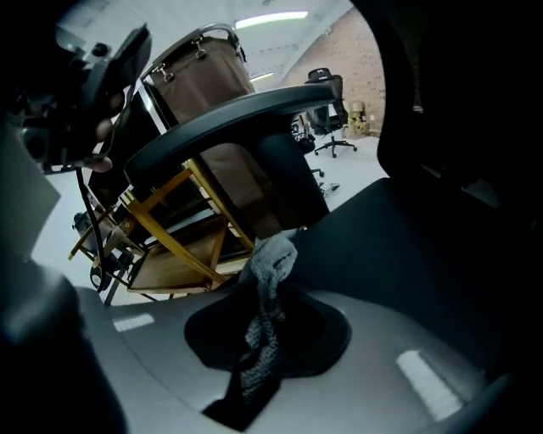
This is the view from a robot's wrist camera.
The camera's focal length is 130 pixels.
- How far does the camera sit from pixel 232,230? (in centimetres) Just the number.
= 51.1
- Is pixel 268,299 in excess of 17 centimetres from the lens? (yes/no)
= No.
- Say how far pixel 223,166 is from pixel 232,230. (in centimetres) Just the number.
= 25.0
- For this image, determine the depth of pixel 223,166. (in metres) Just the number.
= 0.428
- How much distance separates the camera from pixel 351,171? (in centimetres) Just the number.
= 133.9
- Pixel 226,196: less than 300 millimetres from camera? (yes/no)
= No.
